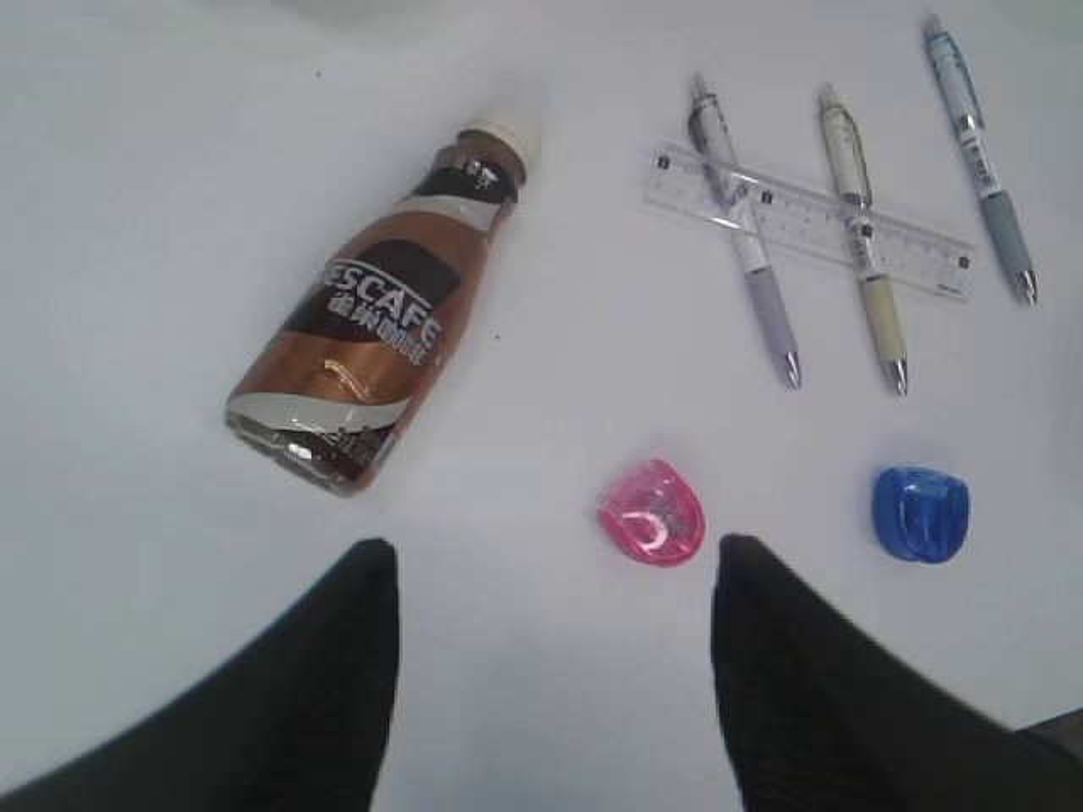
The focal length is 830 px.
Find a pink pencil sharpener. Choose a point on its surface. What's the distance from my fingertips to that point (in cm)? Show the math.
Where the fingertips would meet: pixel (559, 597), depth ≈ 12.0 cm
Pink pencil sharpener: pixel (652, 515), depth ≈ 33.9 cm
Forward = object depth − fingertip depth = 33.9 − 12.0 = 21.9 cm
Right of the fingertips ≈ 4.2 cm
Down from the fingertips ≈ 2.4 cm
Straight-line distance = √(forward² + right² + down²) = √(21.9² + 4.2² + 2.4²) = 22.4 cm
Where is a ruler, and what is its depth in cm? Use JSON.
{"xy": [802, 215], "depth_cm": 38.1}
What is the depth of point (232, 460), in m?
0.326
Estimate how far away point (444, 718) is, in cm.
32.8
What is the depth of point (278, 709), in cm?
7.6
